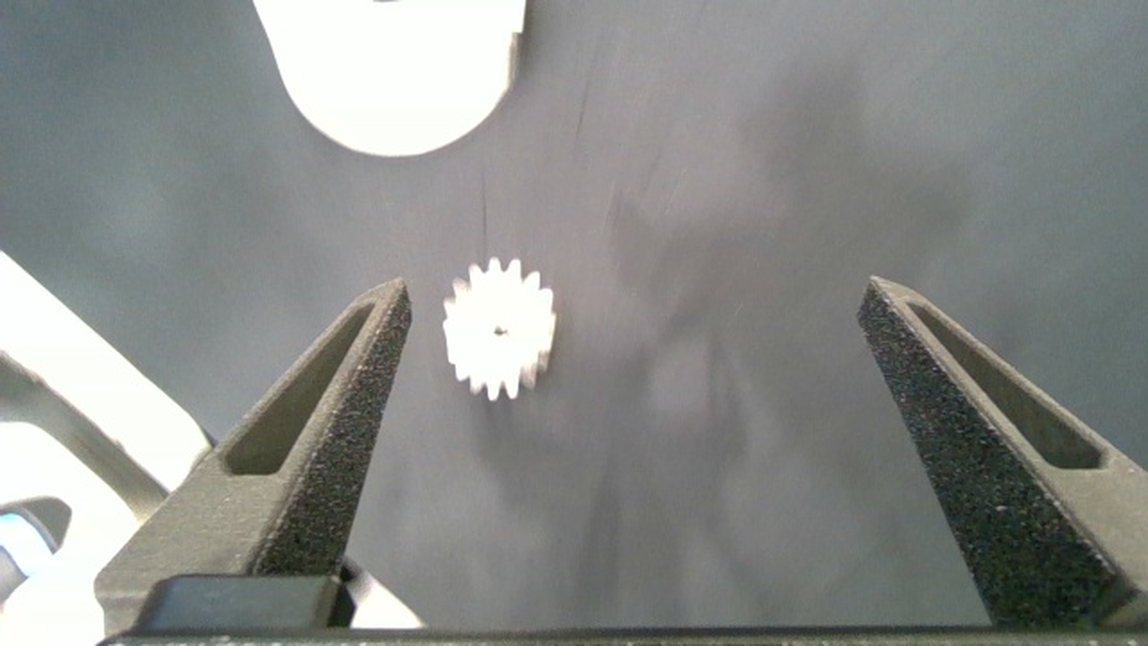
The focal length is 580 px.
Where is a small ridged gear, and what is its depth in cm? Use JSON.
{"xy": [499, 307], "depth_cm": 28.1}
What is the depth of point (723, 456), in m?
0.290
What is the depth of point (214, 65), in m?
0.301
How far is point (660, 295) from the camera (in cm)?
29.1
